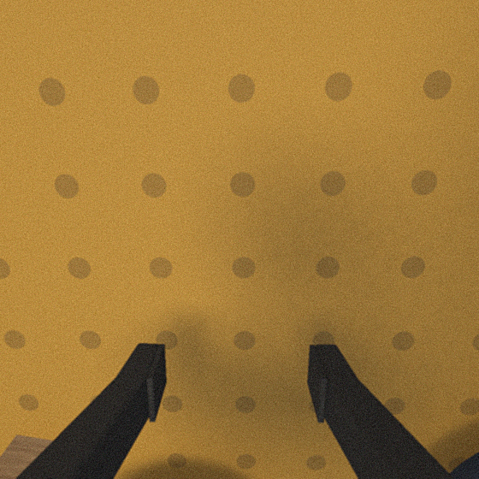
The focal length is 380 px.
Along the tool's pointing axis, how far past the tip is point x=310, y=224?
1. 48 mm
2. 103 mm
1
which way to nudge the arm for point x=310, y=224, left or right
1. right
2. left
1
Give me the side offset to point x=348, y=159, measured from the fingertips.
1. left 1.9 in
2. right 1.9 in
2
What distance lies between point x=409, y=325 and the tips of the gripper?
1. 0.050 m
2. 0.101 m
2
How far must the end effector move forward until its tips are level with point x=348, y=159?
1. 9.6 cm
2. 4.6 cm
2
